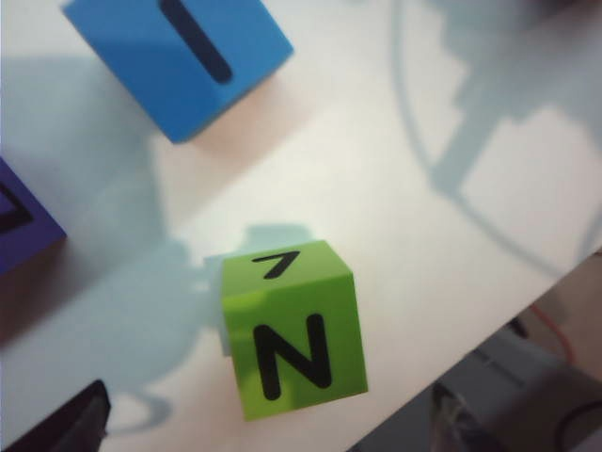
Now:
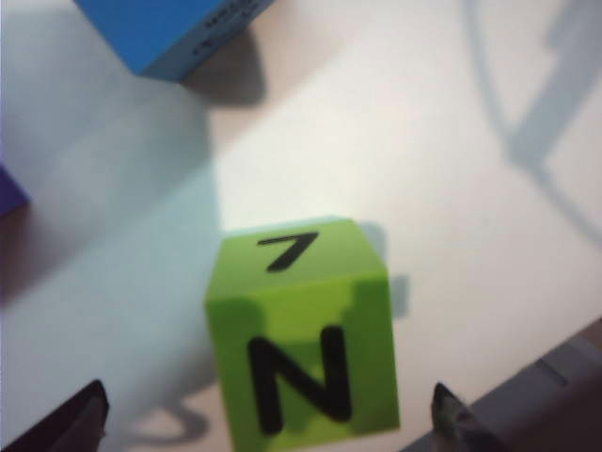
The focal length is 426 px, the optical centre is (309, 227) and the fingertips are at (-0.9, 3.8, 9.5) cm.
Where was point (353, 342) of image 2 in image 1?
[330, 325]
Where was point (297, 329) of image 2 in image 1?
[289, 317]
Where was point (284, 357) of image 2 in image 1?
[281, 338]
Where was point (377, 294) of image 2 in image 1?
[346, 289]
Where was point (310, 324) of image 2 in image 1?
[299, 313]
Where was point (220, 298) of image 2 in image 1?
[232, 297]
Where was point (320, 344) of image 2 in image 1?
[306, 328]
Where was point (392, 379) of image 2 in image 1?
[360, 354]
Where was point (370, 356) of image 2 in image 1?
[343, 335]
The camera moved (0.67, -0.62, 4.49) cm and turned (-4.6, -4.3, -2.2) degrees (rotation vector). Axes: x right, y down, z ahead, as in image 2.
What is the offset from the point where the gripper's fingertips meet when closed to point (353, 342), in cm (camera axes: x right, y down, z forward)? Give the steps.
In image 1: (330, 325)
Lens distortion: small
With the camera's turn undone = (330, 325) rotated by (4.6, 4.3, 2.2) degrees = (359, 291)
Shift in y = 291 - 342 = -51 px
Pixels from centre = 291 - 227 = 64 px
Depth = (focal length × move down - pixels from centre × move ahead) / shift = (426 × (-0.62) - 64 × 4.49) / (-51) = (-264.12 - 287.36) / (-51) = -551.48 / (-51) = 10.8 cm
Right of the camera = (x - centre x) × depth / focal length = (353 - 309) × 10.8 / 426 = 1.1 cm
Down from the camera = (y - centre y) × depth / focal length = (342 - 227) × 10.8 / 426 = 2.9 cm
From the fingertips = (right, down, depth) - fingertips = (1.1, 2.9, 10.8) - (-0.9, 3.8, 9.5) = (2.0, -0.9, 1.3) cm
If I closed now, would that point be between the fingertips? no
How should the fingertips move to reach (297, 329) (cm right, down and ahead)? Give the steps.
In image 1: (289, 317)
Lens distortion: small
With the camera's turn undone = (289, 317) rotated by (4.6, 4.3, 2.2) degrees = (318, 282)
Shift in y = 282 - 329 = -47 px
Pixels from centre = 282 - 227 = 55 px
Depth = (focal length × move down - pixels from centre × move ahead) / shift = (426 × (-0.62) - 55 × 4.49) / (-47) = (-264.12 - 246.95) / (-47) = -511.07 / (-47) = 10.9 cm
Right of the camera = (x - centre x) × depth / focal length = (297 - 309) × 10.9 / 426 = -0.3 cm
Down from the camera = (y - centre y) × depth / focal length = (329 - 227) × 10.9 / 426 = 2.6 cm
From the fingertips = (right, down, depth) - fingertips = (-0.3, 2.6, 10.9) - (-0.9, 3.8, 9.5) = (0.6, -1.2, 1.4) cm
If I closed now, would that point be between the fingertips? no
